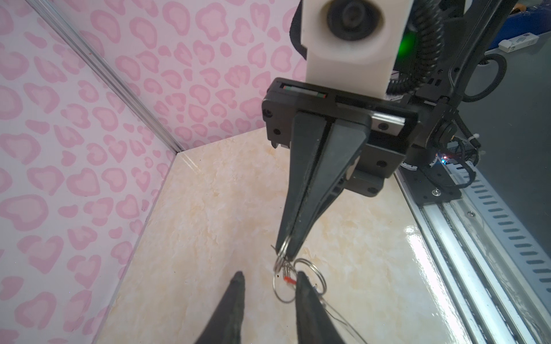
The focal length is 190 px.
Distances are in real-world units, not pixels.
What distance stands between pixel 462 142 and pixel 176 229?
71.3cm

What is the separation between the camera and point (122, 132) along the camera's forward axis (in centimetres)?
63.3

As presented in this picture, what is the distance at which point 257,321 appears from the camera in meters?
0.351

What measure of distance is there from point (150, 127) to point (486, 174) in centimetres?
94.5

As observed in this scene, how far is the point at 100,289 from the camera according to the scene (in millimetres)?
499

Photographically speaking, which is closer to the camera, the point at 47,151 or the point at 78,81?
the point at 47,151

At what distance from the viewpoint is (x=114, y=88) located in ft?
2.042

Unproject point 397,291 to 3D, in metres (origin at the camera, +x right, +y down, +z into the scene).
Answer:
(0.207, 0.178, 0.307)

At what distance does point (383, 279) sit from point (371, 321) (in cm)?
6.2

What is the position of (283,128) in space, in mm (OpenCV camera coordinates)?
(12, -32, 150)

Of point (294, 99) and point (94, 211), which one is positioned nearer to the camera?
point (294, 99)

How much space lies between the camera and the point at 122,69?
60.9 centimetres

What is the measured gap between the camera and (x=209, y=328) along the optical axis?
63mm

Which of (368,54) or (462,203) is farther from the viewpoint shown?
(462,203)

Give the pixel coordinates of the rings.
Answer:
(283, 286)

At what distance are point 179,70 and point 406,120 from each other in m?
0.675

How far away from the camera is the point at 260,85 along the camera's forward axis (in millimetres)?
652

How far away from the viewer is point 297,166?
0.372 ft
